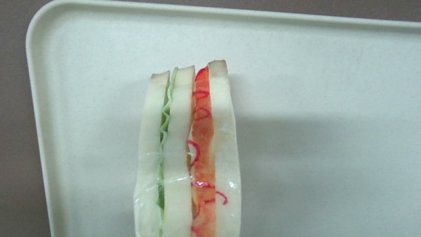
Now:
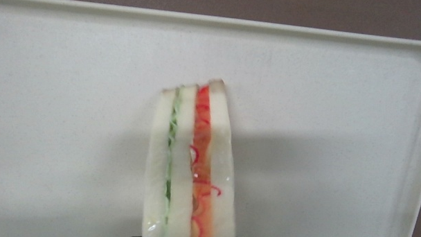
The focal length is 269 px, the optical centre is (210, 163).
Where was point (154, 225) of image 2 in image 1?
moved
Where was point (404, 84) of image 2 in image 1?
out of view
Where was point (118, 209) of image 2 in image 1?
hidden
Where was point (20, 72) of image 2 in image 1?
[115, 76]
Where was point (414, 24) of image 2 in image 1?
out of view
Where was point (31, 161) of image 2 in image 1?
[122, 160]
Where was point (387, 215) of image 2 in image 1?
out of view
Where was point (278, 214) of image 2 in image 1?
[355, 212]
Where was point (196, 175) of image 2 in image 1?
moved
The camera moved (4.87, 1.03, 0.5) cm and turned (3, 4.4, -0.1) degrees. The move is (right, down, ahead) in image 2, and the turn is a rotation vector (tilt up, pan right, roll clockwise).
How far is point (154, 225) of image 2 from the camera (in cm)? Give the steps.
In image 1: it moved, so can't triangulate
Estimated depth ≈ 14.1 cm
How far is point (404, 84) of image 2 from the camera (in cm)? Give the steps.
In image 1: out of view, so can't triangulate
Estimated depth ≈ 21.0 cm
